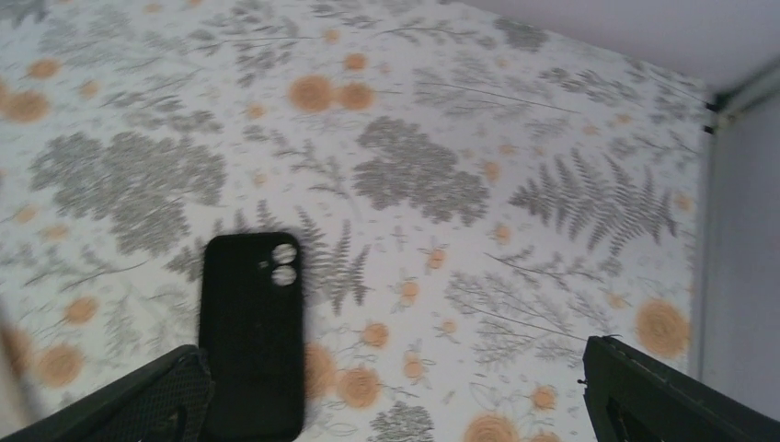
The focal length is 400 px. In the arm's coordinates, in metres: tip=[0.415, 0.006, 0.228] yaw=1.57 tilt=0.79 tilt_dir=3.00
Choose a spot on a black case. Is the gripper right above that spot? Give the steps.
Black case: at (250, 332)
Where the gripper would land: (364, 365)
Offset right in the image ≈ -0.086 m
Offset up in the image ≈ 0.022 m
Image right, in the arm's axes = (cos(yaw), sin(yaw)) = (cos(1.57), sin(1.57)) = (0.001, 1.000)
Image up, in the arm's axes = (-sin(yaw), cos(yaw)) = (-1.000, 0.001)
Move = offset right × image right + offset up × image up = -0.086 × (0.001, 1.000) + 0.022 × (-1.000, 0.001) = (-0.022, -0.086) m
New position = tip + move = (0.415, 0.006) + (-0.022, -0.086) = (0.393, -0.080) m
Length of the move = √((-0.022)² + (-0.086)²) = 0.089 m
Lined up (within 0.02 m)? 0.089 ≥ 0.02, so no
